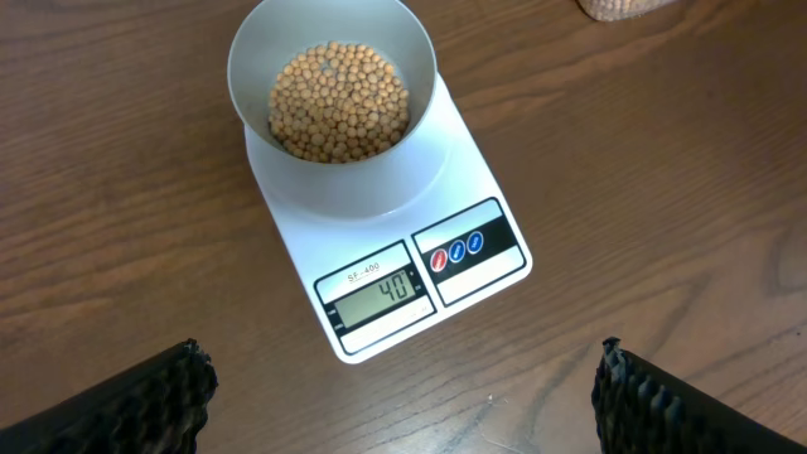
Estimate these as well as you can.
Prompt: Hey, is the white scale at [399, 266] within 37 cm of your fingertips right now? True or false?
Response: true

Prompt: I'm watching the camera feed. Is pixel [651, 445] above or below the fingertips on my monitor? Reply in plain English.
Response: Pixel [651, 445] appears below the fingertips in the 2D image.

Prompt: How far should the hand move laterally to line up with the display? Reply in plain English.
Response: 1.0 cm to the left to line up with the display.

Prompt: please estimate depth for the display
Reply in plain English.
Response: Roughly 27.9 cm from the viewpoint.

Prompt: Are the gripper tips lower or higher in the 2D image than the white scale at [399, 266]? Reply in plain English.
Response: The gripper tips are lower in the 2D image.

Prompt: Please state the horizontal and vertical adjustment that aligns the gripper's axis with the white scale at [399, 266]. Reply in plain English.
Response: To line the gripper up with the white scale at [399, 266] in its own frame, it should move 0.5 cm to the left and 7.5 cm down.

